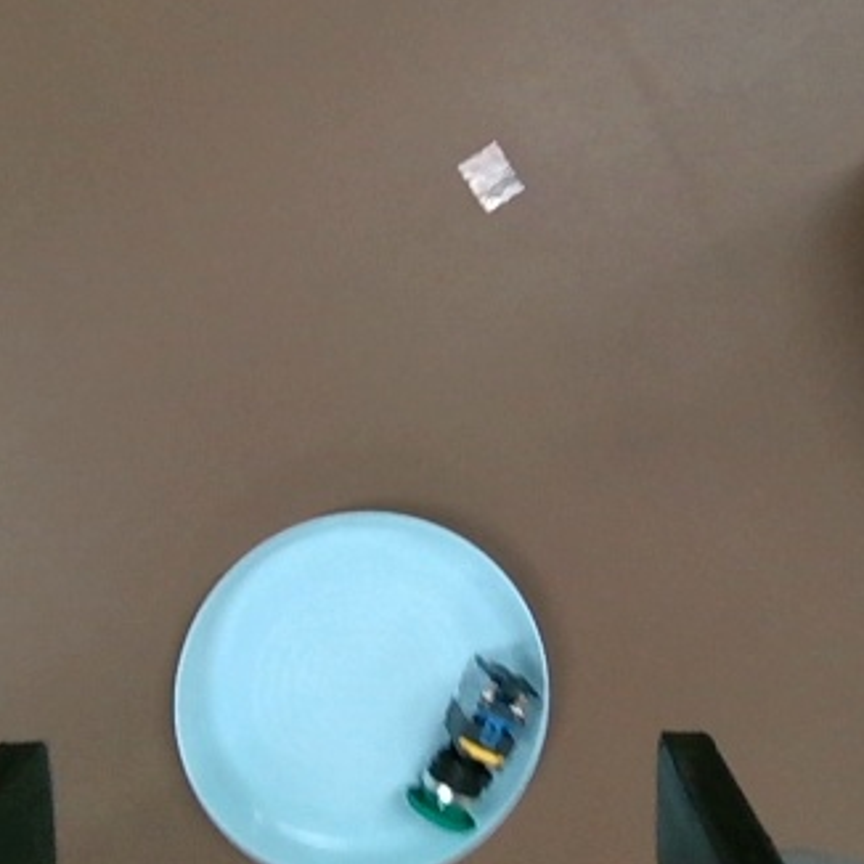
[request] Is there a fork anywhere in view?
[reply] No, there isn't.
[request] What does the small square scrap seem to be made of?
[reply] It seems to be made of crinkled foil or a similar thin wrapping material.
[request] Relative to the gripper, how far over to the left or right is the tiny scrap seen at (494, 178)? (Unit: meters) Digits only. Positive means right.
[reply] 0.04
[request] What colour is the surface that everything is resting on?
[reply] The surface is brown.
